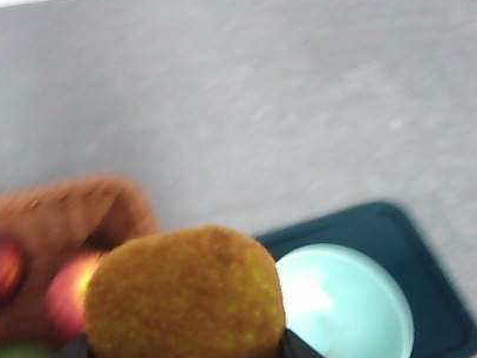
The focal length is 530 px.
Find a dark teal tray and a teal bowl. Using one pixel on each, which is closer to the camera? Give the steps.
Dark teal tray: at (379, 229), depth: about 51.7 cm
Teal bowl: at (345, 303), depth: about 46.5 cm
Depths: 46.5 < 51.7
Answer: teal bowl
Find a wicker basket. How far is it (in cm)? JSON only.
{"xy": [100, 211], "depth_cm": 44.6}
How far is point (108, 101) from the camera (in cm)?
56.1
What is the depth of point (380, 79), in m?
0.616
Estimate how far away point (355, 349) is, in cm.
44.4
